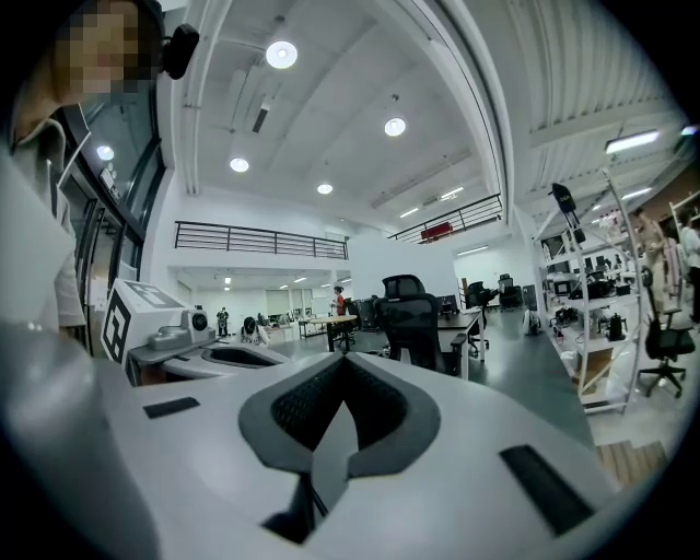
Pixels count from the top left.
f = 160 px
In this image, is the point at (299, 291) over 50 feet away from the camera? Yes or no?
No.
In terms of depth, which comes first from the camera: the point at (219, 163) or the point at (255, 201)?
The point at (219, 163).
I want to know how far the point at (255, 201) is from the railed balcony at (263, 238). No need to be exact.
That's roughly 5 feet.
